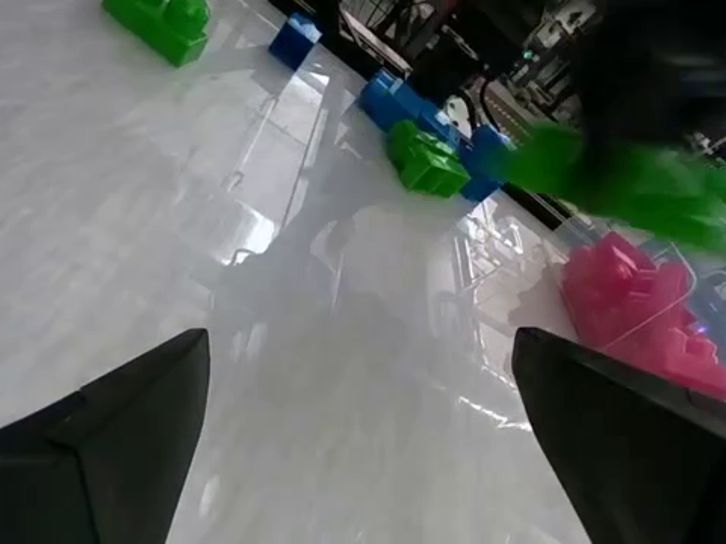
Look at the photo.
Panning a tight window horizontally from the blue block at pixel x=297, y=37 toward the green block at pixel x=434, y=176: is that a pan to the right or left?
Answer: Right
In a swap of the blue block at pixel x=297, y=37 and the green block at pixel x=434, y=176, is the blue block at pixel x=297, y=37's trip across the image toward the right or left?
Answer: Right
